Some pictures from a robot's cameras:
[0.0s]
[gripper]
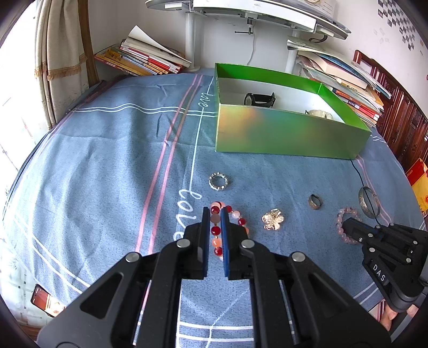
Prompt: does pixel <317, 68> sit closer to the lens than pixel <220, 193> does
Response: No.

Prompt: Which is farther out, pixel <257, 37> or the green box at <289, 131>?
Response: Pixel <257, 37>.

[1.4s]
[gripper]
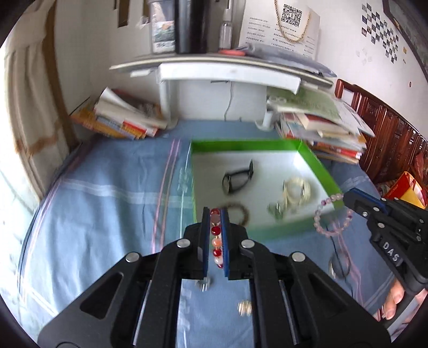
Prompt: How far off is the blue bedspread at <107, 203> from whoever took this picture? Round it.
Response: 11 in.

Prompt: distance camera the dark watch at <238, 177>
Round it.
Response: 14 in.

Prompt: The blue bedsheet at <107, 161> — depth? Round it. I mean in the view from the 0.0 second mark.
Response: 8 in.

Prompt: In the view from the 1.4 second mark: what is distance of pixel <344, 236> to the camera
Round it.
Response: 10 in.

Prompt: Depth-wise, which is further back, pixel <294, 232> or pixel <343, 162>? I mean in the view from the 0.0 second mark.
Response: Pixel <343, 162>.

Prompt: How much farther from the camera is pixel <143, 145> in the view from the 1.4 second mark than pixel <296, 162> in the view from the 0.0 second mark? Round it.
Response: 8 in.

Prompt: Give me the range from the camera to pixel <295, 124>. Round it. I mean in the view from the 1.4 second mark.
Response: 15 in.

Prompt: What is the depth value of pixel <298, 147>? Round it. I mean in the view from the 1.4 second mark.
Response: 15 in.

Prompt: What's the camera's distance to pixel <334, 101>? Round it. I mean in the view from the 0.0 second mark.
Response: 11 in.

